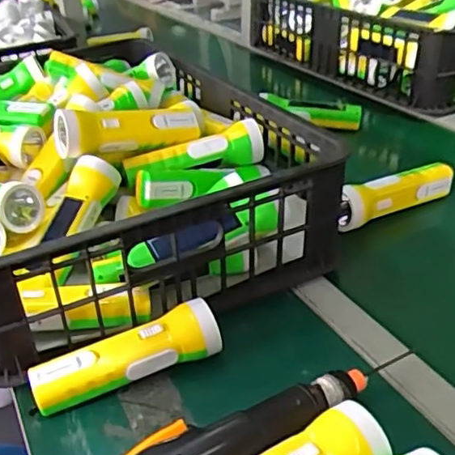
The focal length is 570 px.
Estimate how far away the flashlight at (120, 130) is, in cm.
67.0
